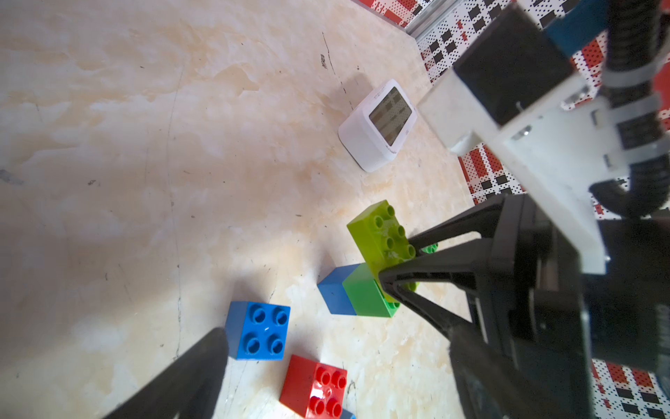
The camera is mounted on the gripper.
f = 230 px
[INFO] d_depth(the spot at pixel <322, 199>, the spot at pixel <566, 353>): 19.2 cm.
[INFO] lens-to-spot at pixel <171, 111> distance: 18.9 cm.
[INFO] farther of the spot at pixel <558, 223> and the spot at pixel <388, 253>: The spot at pixel <388, 253>.
[INFO] the spot at pixel <494, 298> camera distance: 9.7 cm.
[INFO] Euclidean the spot at pixel <171, 111>–the spot at pixel <494, 298>: 24.4 cm.
[INFO] the spot at pixel <381, 39> observed depth: 47.5 cm.
